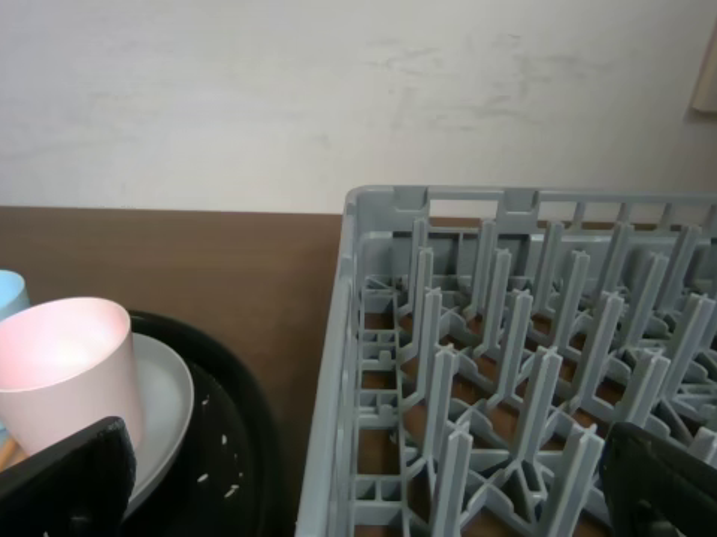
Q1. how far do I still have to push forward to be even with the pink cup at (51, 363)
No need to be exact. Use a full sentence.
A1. Ignoring sideways offset, the pink cup at (51, 363) is ahead of the fingertips along the tool axis by 16cm.

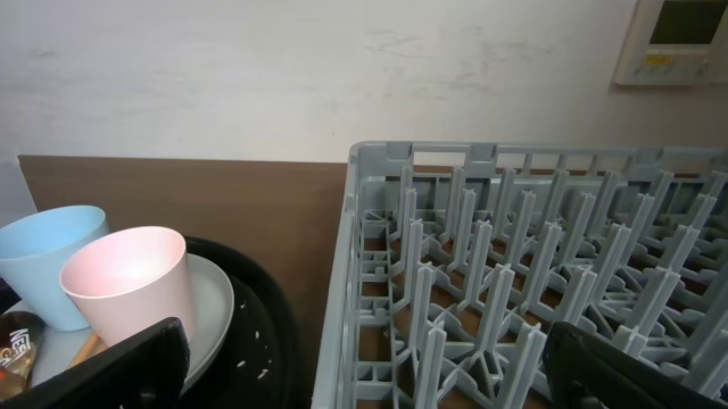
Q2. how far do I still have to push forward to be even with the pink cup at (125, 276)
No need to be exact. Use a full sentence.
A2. Ignoring sideways offset, the pink cup at (125, 276) is ahead of the fingertips along the tool axis by 16cm.

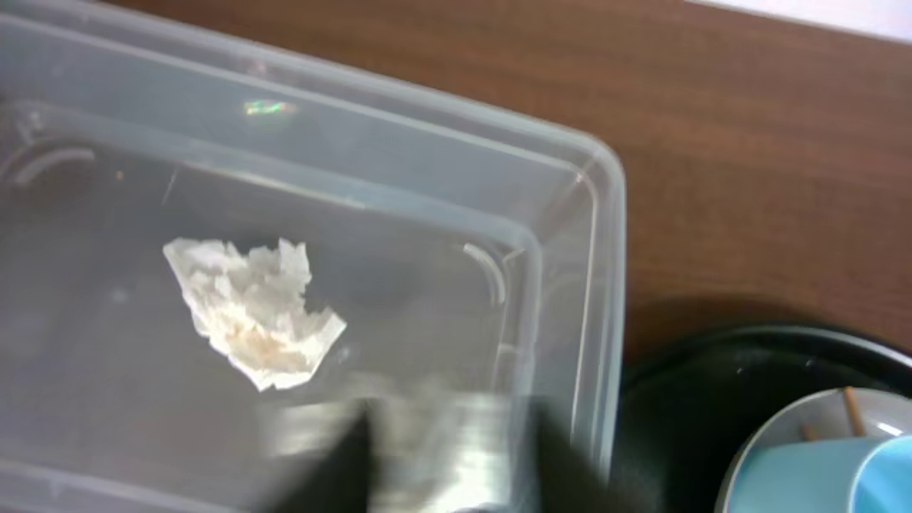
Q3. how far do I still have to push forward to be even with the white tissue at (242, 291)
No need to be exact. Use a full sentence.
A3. Ignoring sideways offset, the white tissue at (242, 291) is ahead of the fingertips along the tool axis by 11cm.

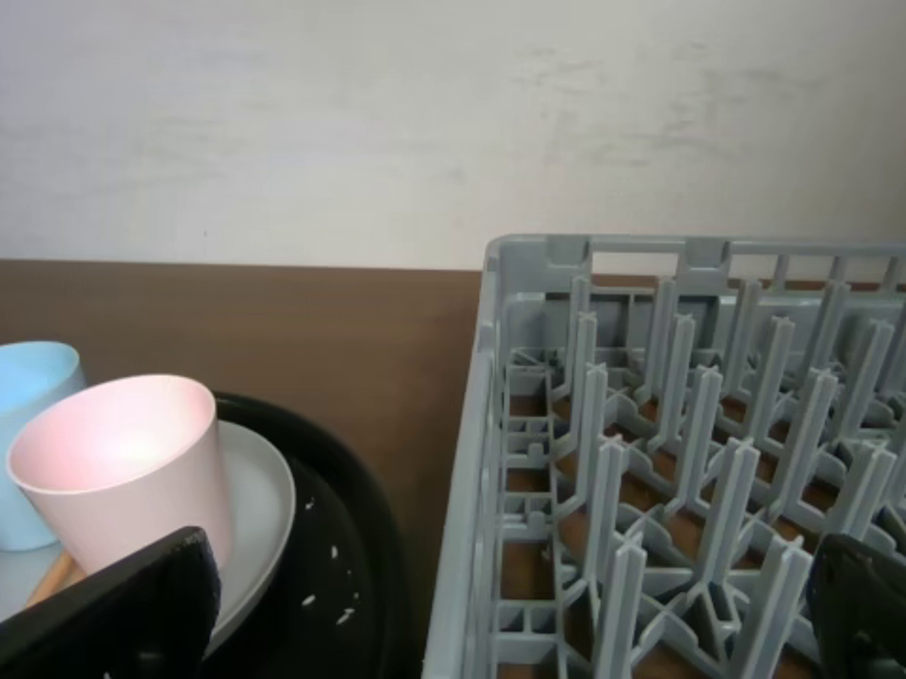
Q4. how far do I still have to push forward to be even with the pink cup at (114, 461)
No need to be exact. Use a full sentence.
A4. Ignoring sideways offset, the pink cup at (114, 461) is ahead of the fingertips along the tool axis by 16cm.

